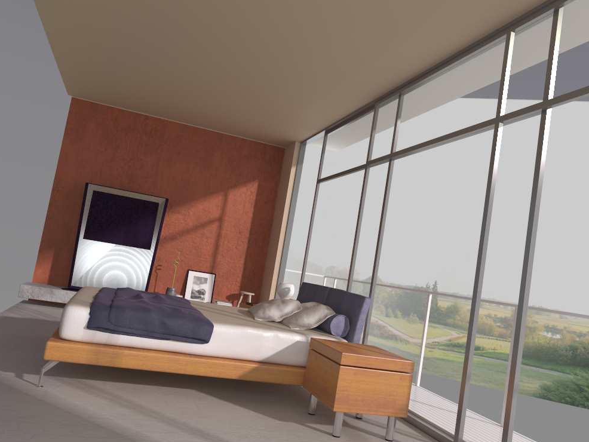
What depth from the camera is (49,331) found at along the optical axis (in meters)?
5.64

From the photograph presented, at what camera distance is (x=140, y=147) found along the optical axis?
27.6 feet

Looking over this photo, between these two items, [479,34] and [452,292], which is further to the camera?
[452,292]

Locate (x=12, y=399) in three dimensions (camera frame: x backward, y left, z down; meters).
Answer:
(-3.22, 1.71, 1.09)

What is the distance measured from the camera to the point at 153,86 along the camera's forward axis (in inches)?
276

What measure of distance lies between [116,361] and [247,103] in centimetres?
424

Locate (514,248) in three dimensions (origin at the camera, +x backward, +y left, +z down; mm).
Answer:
(-22905, -9506, 1199)

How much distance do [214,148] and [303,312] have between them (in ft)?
15.5

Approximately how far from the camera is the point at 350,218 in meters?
25.8

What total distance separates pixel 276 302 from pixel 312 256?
69.5 ft

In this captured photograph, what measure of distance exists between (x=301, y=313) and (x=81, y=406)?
203 centimetres

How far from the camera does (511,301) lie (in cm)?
2265

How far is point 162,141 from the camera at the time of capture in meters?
8.54

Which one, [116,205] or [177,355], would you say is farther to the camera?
[116,205]

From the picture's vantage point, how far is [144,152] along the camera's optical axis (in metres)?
8.44

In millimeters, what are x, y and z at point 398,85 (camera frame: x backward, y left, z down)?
(-5565, -1089, -1428)

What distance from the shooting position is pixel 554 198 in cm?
2265

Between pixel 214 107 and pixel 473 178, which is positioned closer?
pixel 214 107

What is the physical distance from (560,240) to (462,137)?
20.5 meters

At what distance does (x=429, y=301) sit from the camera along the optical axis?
5715 mm

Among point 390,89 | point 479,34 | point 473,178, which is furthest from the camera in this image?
point 473,178

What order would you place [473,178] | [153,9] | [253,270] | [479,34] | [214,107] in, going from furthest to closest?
[473,178]
[253,270]
[214,107]
[153,9]
[479,34]

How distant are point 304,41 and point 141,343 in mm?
3013
